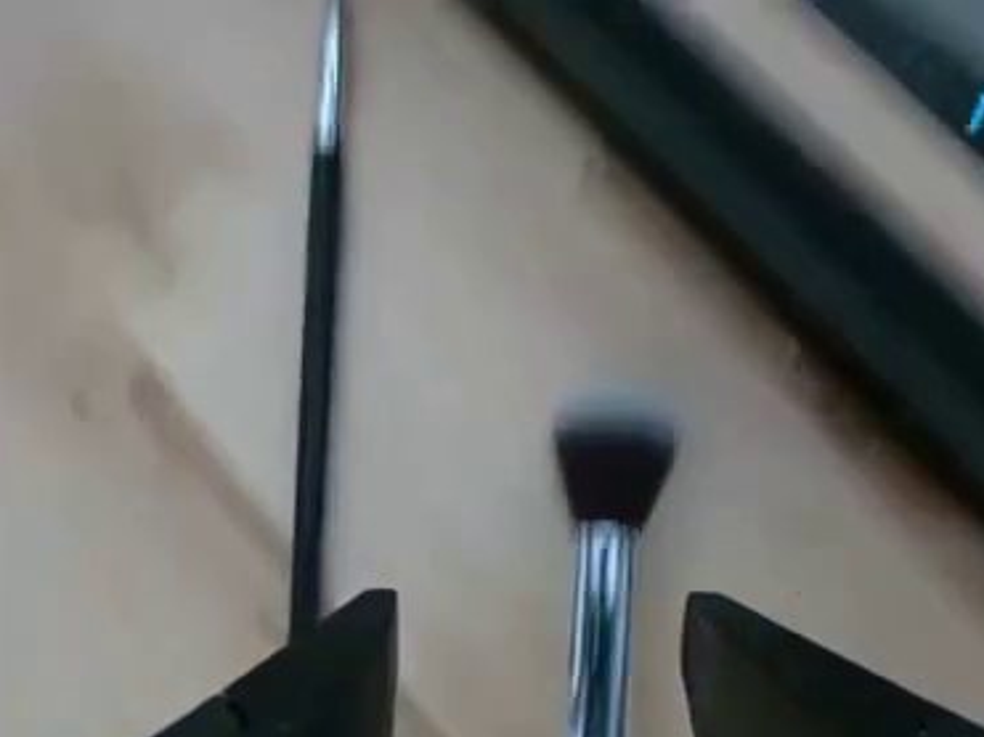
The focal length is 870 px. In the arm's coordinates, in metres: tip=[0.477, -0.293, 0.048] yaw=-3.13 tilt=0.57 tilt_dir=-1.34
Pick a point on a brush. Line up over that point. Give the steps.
Brush: at (600, 621)
Where the gripper would land: (559, 636)
Error right in the picture ≈ 0.008 m
Error up in the picture ≈ 0.003 m
Picture right, in the arm's axes = (cos(yaw), sin(yaw)) = (cos(-3.13), sin(-3.13)) = (-1.000, -0.012)
Picture up, in the arm's axes = (-sin(yaw), cos(yaw)) = (0.012, -1.000)
Move = error right * picture right + error up * picture up = 0.008 * (-1.000, -0.012) + 0.003 * (0.012, -1.000) = (-0.008, -0.003) m
New position = tip + move = (0.477, -0.293) + (-0.008, -0.003) = (0.469, -0.296) m
Length of the move = sqrt((-0.008)^2 + (-0.003)^2) = 0.009 m
Lined up already (within 0.02 m)? 0.009 < 0.02, so yes
